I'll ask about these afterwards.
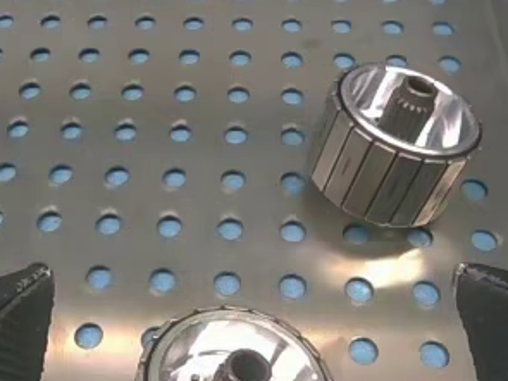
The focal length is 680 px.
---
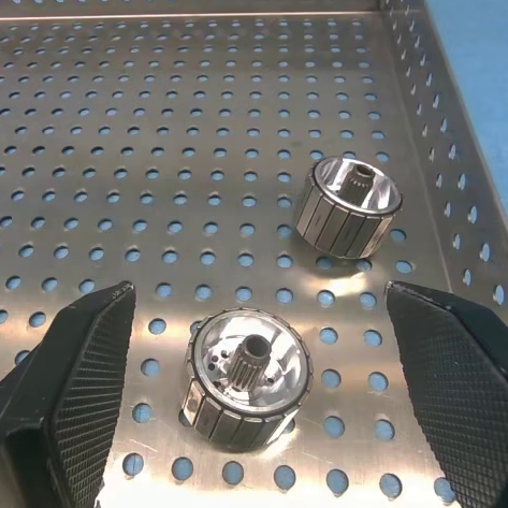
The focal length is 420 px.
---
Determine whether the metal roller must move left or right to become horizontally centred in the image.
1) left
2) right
1) left
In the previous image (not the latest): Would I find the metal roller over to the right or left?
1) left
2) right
2) right
